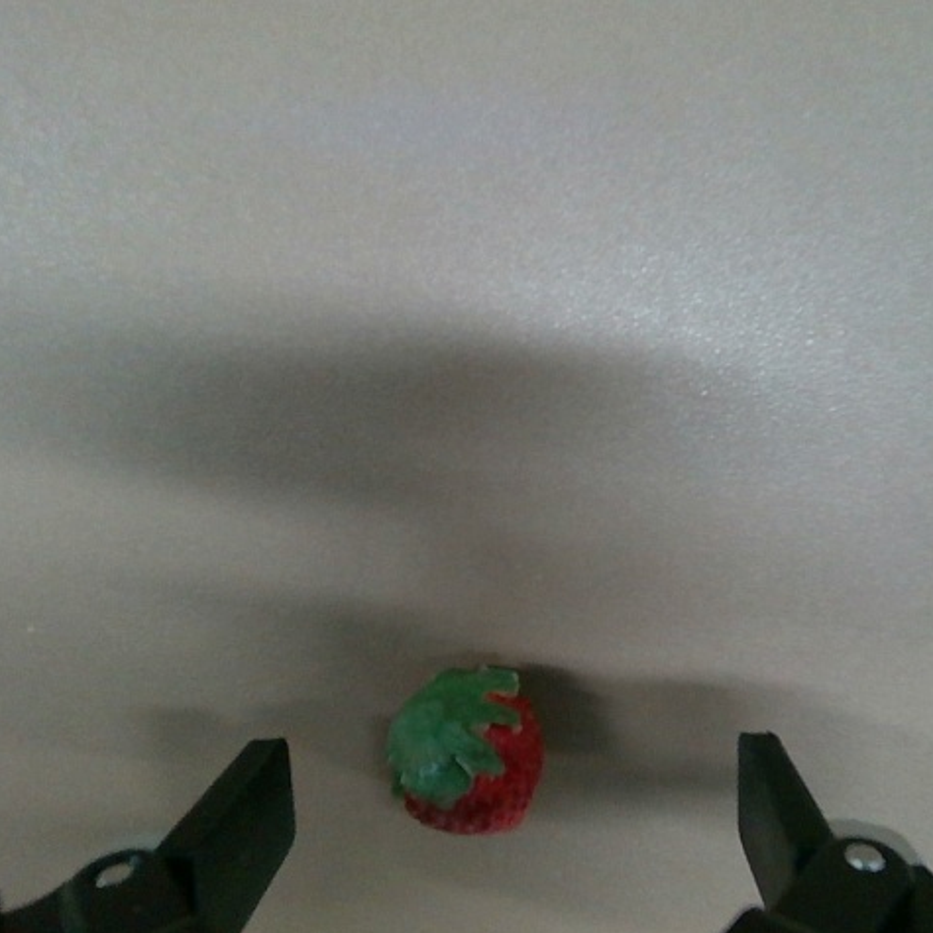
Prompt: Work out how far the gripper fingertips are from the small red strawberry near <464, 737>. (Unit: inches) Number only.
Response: 1.0

